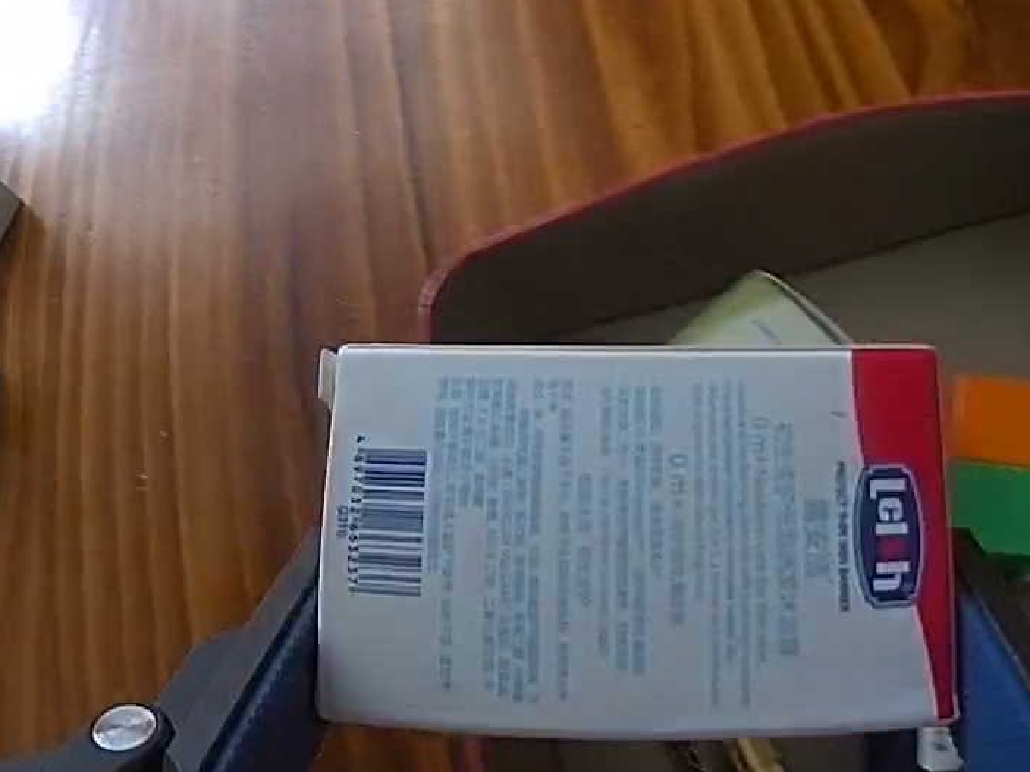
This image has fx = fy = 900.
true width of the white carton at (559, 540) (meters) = 0.04
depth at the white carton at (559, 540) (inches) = 4
